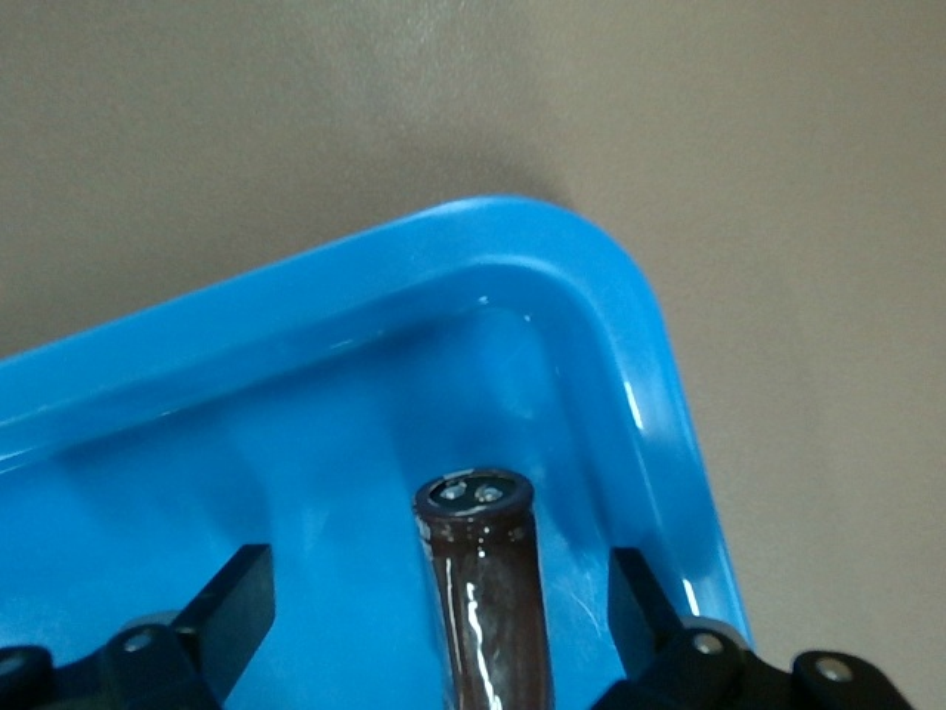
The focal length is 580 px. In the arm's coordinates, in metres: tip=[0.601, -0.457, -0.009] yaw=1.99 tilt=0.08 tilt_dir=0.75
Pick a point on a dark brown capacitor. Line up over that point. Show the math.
Dark brown capacitor: at (485, 586)
Spot straight below the gripper: (441, 578)
Gap right in the image ≈ 0.011 m
Gap up in the image ≈ 0.015 m
Image right, in the arm's axes = (cos(yaw), sin(yaw)) = (cos(1.99), sin(1.99)) = (-0.407, 0.913)
Image up, in the arm's axes = (-sin(yaw), cos(yaw)) = (-0.913, -0.407)
Move = gap right × image right + gap up × image up = 0.011 × (-0.407, 0.913) + 0.015 × (-0.913, -0.407) = (-0.018, 0.004) m
New position = tip + move = (0.601, -0.457) + (-0.018, 0.004) = (0.583, -0.453) m
Distance to move = √((-0.018)² + 0.004²) = 0.018 m
Already lined up (within 0.02 m)? 0.018 < 0.02, so yes
